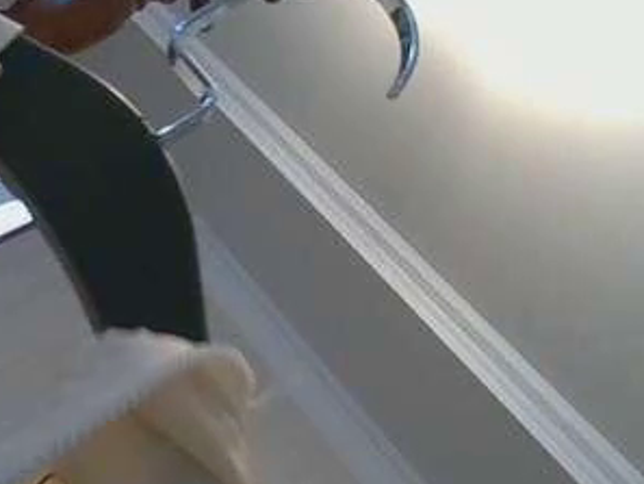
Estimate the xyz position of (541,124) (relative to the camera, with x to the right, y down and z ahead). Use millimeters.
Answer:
(587, -312, 2544)

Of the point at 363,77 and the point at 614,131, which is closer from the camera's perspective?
the point at 614,131

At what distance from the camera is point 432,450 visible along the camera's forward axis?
3.605m

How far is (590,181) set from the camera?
2484 millimetres

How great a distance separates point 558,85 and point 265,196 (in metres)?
1.702

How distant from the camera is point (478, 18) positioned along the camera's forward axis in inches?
101.12

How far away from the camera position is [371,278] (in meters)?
3.410

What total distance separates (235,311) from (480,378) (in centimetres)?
166.8

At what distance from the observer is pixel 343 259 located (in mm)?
3537

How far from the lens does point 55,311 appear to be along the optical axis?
4.304 metres

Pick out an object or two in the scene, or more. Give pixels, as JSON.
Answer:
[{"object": "black clothes hanger", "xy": [100, 198]}]

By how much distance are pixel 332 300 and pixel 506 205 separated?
1176mm

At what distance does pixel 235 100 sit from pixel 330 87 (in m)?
0.645

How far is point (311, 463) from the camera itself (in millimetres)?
3877

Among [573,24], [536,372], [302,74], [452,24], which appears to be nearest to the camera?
[573,24]

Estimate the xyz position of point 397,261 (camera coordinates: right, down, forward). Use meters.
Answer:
(0.276, 0.081, 3.347)

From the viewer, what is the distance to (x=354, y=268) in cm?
349.4

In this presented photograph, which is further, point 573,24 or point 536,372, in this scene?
point 536,372
